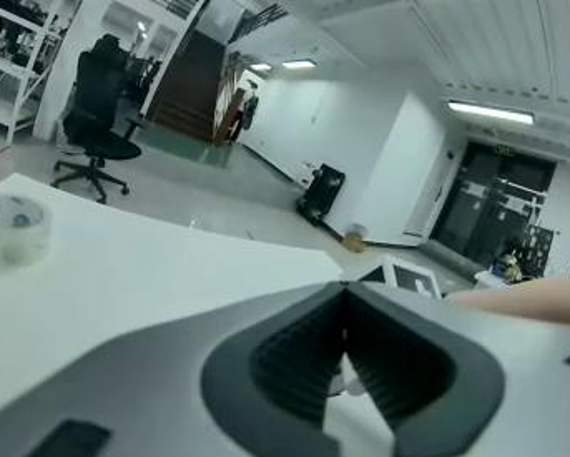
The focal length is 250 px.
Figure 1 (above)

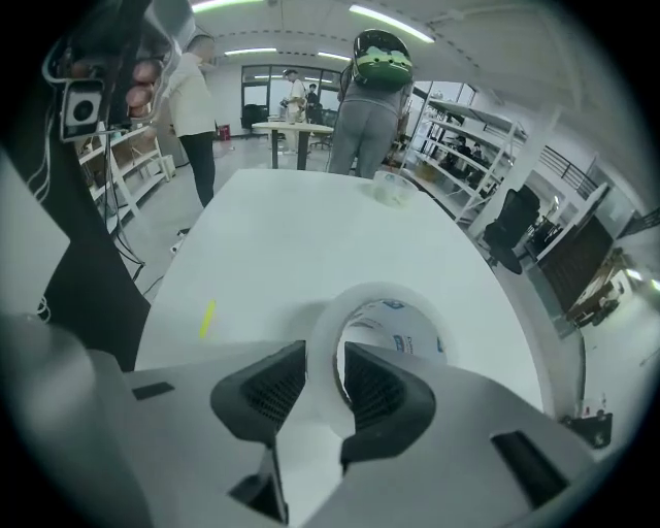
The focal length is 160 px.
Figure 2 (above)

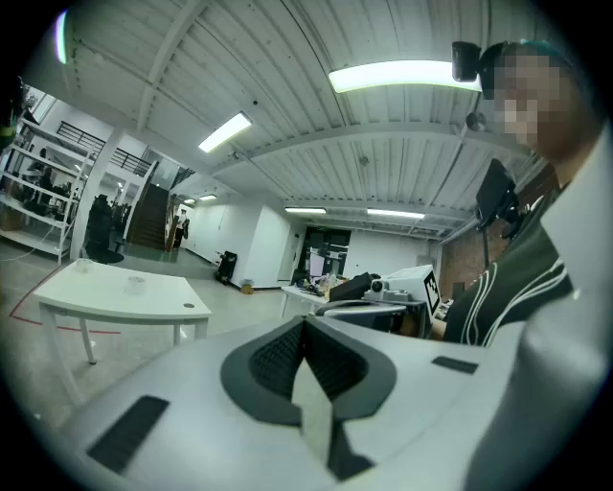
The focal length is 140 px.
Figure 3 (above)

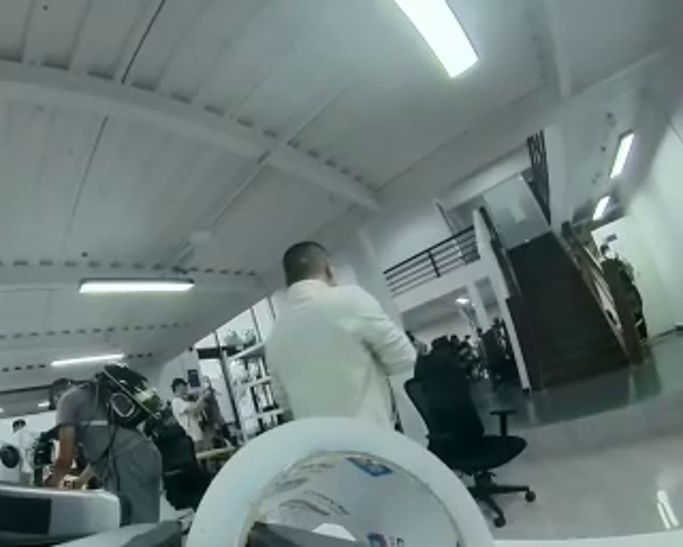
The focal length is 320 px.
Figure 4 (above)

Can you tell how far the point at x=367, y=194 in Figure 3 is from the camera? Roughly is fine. Approximately 2.5 metres.
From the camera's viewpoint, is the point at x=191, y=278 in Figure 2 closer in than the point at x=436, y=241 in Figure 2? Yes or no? Yes.
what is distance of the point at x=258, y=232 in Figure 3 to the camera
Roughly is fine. Approximately 3.2 metres.
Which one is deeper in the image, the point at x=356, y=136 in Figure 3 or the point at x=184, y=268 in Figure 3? The point at x=184, y=268 in Figure 3.
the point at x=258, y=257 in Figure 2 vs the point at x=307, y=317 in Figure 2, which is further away The point at x=258, y=257 in Figure 2.
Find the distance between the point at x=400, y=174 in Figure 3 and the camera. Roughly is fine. Approximately 1.7 metres.
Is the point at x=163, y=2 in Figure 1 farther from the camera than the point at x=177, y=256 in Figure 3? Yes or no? Yes.
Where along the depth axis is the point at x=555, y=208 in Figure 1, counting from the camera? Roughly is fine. Approximately 2.2 metres.
